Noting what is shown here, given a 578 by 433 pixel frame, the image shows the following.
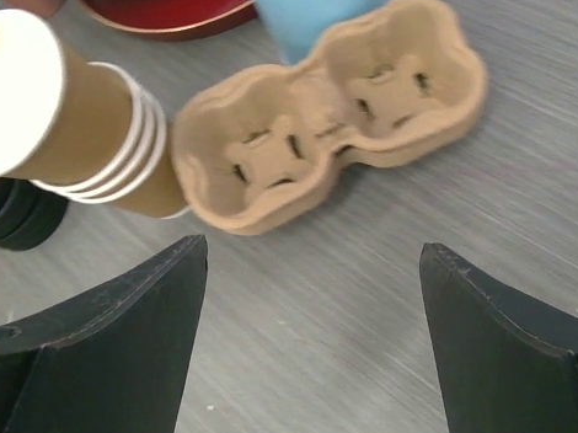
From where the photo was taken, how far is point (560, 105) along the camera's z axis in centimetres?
33.6

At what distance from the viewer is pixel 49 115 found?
235 mm

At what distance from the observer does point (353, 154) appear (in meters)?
0.315

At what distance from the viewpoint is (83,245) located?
0.426 m

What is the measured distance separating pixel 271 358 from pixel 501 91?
0.262m

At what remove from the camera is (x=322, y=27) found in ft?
1.100

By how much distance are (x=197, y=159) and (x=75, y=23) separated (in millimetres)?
290

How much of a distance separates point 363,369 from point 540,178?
181 mm

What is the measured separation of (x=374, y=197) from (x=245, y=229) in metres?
0.105

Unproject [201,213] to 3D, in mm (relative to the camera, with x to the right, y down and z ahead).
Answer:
(-57, -2, 319)

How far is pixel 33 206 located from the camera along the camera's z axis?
1.348ft

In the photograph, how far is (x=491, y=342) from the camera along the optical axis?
88 millimetres

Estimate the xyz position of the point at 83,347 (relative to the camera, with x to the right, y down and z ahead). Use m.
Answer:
(-0.032, 0.020, 0.077)

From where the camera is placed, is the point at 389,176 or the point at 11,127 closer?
the point at 11,127

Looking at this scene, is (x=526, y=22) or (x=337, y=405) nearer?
(x=337, y=405)

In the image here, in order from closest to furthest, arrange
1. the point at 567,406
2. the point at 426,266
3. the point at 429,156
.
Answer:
the point at 567,406 < the point at 426,266 < the point at 429,156

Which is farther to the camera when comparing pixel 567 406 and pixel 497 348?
pixel 497 348

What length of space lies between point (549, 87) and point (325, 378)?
0.267 metres

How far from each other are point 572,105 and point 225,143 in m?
0.256

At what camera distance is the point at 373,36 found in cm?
32.5

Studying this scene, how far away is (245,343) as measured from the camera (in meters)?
0.357

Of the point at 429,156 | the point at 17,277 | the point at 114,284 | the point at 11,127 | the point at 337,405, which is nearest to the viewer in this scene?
the point at 114,284

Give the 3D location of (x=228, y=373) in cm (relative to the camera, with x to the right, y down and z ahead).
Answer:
(-4.3, 11.3, 35.5)
